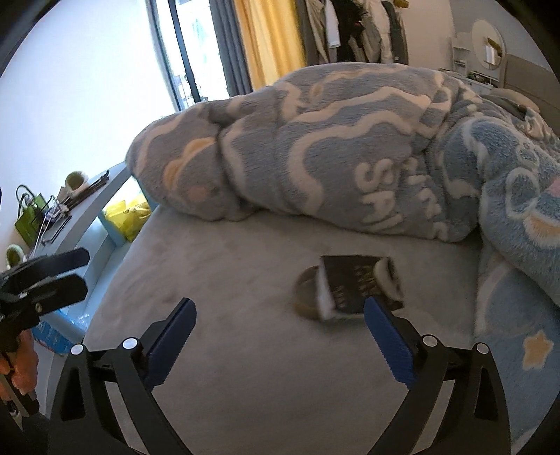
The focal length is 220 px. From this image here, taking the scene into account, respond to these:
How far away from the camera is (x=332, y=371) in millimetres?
135

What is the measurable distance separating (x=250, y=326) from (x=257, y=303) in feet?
0.080

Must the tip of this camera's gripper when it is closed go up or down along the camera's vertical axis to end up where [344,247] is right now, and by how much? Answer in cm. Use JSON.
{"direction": "up", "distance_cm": 2.4}

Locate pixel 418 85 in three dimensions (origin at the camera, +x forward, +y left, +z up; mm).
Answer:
(196, -193, 211)

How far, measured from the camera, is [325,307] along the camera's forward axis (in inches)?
5.94

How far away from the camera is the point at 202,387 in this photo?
5.19 inches

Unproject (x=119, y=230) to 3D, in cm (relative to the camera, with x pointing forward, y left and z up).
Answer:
(101.6, 94.3, 3.7)

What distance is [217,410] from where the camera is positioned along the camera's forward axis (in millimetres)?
118

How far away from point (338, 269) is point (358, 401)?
107 mm

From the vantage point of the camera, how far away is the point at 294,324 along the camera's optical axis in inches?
6.77

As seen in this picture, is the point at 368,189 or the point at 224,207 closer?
the point at 368,189

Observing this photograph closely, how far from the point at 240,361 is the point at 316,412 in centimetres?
7.2

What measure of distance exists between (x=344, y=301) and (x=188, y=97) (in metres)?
2.451

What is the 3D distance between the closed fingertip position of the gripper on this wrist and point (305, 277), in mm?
58

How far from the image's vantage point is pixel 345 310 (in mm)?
145

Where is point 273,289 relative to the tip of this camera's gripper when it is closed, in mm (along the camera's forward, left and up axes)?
(73, 7, -15)

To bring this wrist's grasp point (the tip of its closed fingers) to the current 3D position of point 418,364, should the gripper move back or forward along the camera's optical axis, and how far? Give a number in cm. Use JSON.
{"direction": "back", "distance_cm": 7.4}

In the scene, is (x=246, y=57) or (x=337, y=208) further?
(x=246, y=57)

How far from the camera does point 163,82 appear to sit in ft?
4.988

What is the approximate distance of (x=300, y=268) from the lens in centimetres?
21.7

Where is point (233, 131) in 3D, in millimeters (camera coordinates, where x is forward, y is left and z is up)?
(235, 55, 127)

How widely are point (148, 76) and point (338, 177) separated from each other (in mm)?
2150

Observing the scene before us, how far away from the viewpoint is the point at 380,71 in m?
0.210

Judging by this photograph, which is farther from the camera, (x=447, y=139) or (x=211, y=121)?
(x=211, y=121)

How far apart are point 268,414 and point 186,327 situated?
92 mm

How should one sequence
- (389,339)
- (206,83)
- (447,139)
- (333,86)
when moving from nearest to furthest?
(389,339) → (447,139) → (333,86) → (206,83)

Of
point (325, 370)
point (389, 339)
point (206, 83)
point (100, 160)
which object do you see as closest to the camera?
point (389, 339)
